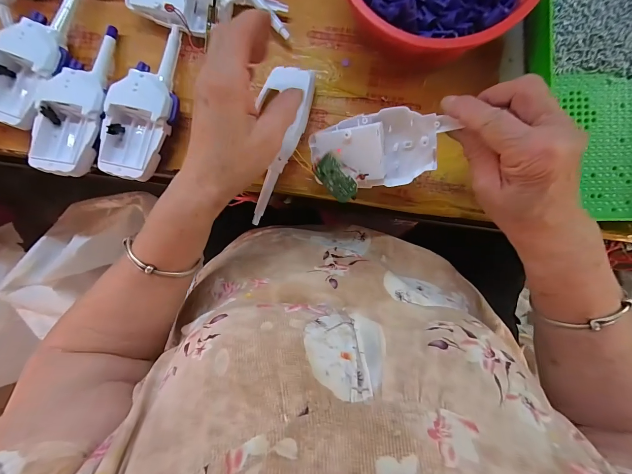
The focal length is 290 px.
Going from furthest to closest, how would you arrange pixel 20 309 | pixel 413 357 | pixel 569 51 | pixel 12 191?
pixel 12 191 > pixel 20 309 > pixel 569 51 > pixel 413 357

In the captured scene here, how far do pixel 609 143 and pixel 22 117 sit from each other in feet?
1.97

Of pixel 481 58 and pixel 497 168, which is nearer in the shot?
pixel 497 168

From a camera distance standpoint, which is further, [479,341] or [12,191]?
[12,191]

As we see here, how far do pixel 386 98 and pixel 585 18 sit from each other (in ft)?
0.64

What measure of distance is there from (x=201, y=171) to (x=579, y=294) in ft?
0.98

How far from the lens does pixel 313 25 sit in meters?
0.32

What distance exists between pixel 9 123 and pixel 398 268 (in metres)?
0.43

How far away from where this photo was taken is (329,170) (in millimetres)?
252

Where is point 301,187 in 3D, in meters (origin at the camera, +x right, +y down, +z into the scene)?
(-0.016, -0.055, 0.317)

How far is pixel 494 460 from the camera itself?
0.14 metres

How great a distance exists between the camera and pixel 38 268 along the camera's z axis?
48.9 cm

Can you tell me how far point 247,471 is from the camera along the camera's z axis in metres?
0.13

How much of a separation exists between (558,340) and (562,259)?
3.31 inches

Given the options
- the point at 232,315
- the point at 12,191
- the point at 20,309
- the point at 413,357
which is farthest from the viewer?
the point at 12,191

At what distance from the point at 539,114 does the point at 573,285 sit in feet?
0.42

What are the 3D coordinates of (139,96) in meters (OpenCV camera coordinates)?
(-0.176, -0.141, 0.286)

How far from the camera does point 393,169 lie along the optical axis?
268 mm

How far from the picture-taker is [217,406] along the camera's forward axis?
15.0 cm

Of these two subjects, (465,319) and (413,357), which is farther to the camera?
(465,319)

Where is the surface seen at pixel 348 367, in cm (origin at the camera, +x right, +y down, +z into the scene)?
(2.1, 8.1, 17.9)

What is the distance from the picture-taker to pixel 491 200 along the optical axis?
221 mm

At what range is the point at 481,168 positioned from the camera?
22.2cm
